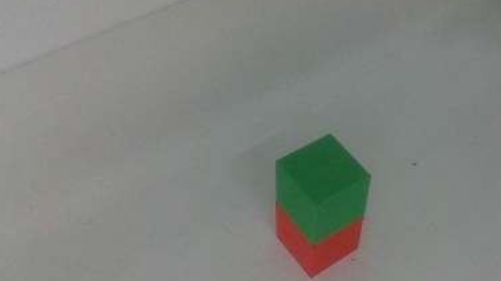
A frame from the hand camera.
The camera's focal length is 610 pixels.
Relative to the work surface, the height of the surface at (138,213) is 0 cm.
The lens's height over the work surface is 44 cm.
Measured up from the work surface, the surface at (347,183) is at 11 cm.
